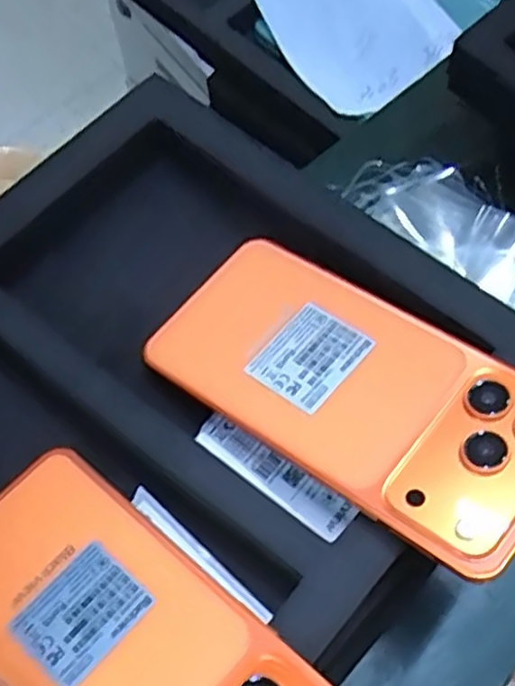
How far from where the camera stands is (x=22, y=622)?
230 mm

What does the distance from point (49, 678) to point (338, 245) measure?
19.4 cm

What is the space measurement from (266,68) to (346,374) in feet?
1.500

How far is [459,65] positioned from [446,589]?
1.034ft

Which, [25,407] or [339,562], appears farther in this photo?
[25,407]

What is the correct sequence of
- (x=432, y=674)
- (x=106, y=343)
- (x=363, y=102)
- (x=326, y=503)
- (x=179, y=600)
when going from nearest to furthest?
(x=179, y=600) → (x=326, y=503) → (x=106, y=343) → (x=432, y=674) → (x=363, y=102)

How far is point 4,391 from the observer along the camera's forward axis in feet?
0.939

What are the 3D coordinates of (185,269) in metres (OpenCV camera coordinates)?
(-0.030, -0.030, 0.319)

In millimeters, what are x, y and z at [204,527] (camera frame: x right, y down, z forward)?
(-20, 70, 258)

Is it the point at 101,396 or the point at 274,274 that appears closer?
the point at 101,396

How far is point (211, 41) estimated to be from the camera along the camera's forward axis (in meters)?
0.678

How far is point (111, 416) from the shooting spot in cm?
26.1

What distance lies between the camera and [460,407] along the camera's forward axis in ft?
0.797

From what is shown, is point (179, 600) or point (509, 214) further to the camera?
point (509, 214)

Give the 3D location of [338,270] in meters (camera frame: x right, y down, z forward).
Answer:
(0.035, -0.029, 0.297)

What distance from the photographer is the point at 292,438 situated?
0.809ft

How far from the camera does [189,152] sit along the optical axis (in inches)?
13.07

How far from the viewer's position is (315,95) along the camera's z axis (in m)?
0.626

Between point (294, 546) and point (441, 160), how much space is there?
0.344 metres

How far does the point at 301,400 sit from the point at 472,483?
0.230 ft

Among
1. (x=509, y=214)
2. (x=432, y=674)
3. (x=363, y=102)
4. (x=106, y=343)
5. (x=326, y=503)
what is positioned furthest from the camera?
(x=363, y=102)

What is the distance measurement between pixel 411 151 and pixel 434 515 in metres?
0.368

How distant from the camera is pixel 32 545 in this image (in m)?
0.247
